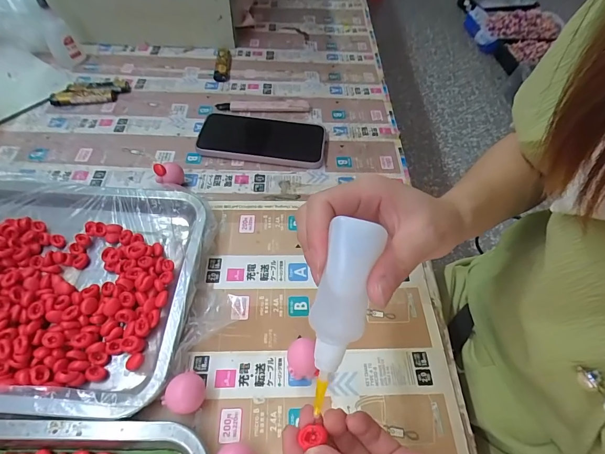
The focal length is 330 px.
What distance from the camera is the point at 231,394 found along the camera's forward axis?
274 millimetres

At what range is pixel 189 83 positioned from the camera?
515mm

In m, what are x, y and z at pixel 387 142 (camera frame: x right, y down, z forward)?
(0.115, -0.114, 0.453)

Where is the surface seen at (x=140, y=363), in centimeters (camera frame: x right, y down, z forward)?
(-13.6, 11.4, 27.9)

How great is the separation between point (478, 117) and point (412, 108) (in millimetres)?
340

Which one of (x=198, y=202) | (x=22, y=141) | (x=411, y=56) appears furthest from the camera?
(x=411, y=56)

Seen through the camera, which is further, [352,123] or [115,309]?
[352,123]

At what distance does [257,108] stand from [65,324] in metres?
0.344

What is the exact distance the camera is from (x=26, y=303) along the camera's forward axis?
0.294m

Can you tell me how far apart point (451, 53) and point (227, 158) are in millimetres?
2207

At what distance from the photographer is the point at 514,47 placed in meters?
2.003

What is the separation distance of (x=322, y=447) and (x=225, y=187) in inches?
11.56

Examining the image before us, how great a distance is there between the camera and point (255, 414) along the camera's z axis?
26.6 cm

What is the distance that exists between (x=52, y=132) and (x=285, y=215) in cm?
33.8

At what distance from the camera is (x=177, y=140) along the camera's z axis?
1.448 ft

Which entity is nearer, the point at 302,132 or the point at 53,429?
the point at 53,429

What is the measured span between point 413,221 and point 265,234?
20.3 cm

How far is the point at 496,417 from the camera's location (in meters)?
0.287

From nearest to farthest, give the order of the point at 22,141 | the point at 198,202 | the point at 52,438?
the point at 52,438, the point at 198,202, the point at 22,141

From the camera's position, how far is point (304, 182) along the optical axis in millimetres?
409

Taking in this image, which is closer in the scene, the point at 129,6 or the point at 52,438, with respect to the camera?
the point at 52,438

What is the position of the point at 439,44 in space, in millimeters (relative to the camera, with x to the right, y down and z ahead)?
(889, -1185, 2164)

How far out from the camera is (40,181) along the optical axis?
360 mm
